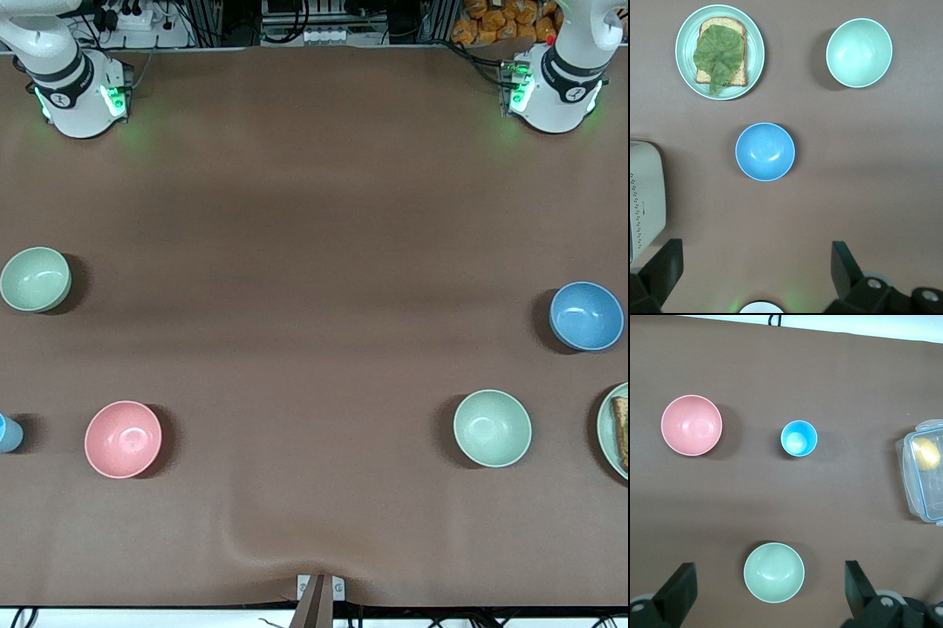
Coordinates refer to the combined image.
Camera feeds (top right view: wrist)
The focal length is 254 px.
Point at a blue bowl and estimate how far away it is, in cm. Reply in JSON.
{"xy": [765, 151], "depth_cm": 61.1}
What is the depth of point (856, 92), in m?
0.59
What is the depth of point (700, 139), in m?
0.63
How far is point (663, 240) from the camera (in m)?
0.69
